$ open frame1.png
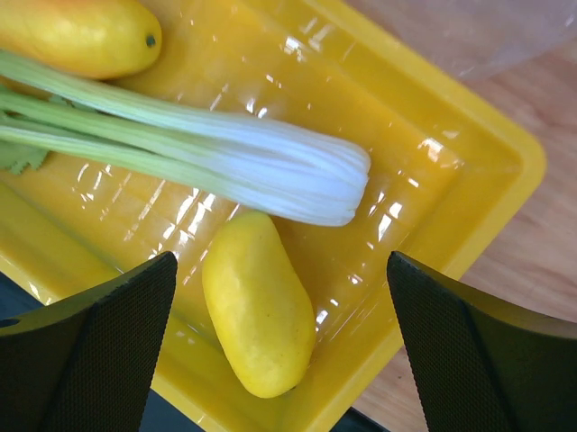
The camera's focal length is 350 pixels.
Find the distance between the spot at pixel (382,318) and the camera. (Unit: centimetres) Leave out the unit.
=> 20.9
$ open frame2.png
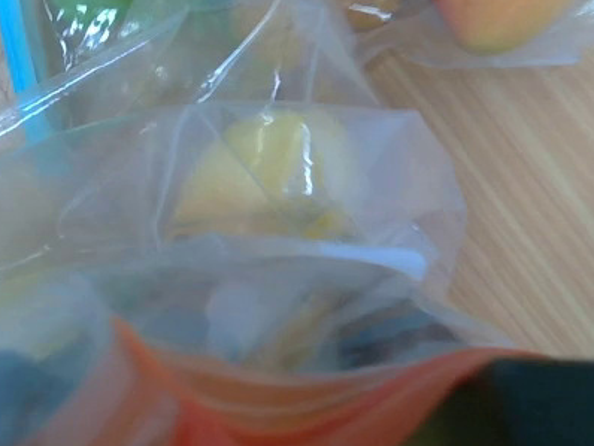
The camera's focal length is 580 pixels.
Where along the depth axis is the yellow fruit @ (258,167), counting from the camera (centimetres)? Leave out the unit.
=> 14.5
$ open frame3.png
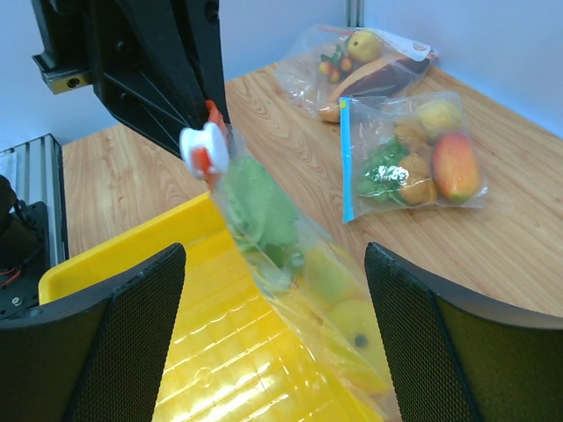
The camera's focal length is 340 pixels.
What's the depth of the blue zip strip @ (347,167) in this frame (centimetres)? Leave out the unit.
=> 47.4
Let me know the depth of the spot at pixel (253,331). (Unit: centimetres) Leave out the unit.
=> 37.5
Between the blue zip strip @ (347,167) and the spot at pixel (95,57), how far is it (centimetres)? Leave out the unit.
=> 37.1
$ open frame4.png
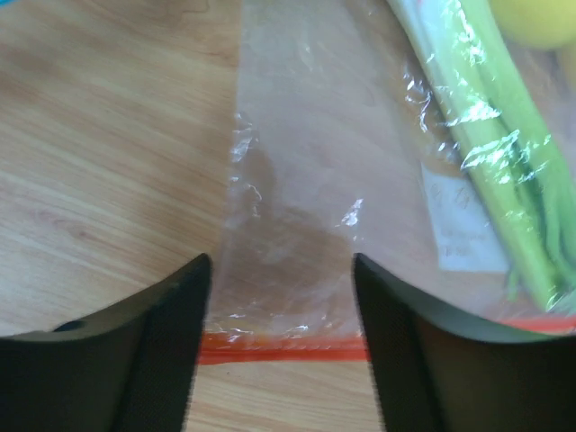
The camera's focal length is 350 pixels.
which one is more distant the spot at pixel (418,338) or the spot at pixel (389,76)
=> spot at pixel (389,76)
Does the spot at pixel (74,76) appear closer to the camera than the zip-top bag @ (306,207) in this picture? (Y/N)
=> Y
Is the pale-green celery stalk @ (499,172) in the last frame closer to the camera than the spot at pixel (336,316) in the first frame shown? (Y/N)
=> Y
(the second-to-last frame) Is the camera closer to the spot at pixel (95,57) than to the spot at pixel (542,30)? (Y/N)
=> Y
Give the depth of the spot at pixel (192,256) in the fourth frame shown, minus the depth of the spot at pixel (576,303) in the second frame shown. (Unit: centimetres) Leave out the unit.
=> -6.0
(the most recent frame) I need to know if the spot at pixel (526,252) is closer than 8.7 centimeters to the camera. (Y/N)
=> N
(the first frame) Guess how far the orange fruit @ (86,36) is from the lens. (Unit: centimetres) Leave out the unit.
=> 20.5
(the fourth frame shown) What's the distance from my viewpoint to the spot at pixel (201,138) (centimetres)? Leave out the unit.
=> 14.8
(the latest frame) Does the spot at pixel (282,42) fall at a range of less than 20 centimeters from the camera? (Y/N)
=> Y
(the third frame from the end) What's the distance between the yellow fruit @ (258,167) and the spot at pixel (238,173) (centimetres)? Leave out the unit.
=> 0.6
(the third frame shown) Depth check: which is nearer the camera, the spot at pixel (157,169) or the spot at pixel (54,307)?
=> spot at pixel (54,307)
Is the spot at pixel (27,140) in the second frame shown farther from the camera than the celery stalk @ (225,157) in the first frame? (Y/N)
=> N
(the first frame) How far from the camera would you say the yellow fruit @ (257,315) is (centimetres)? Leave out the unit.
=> 20.5
